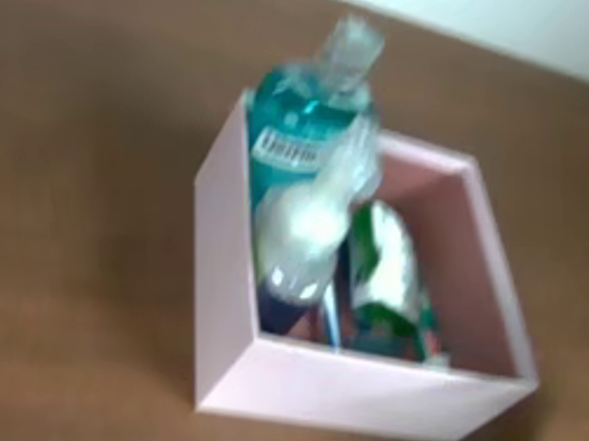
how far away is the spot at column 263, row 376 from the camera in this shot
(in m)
0.428 meters
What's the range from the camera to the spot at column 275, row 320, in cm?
43.6 centimeters
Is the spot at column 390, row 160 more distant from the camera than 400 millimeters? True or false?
true
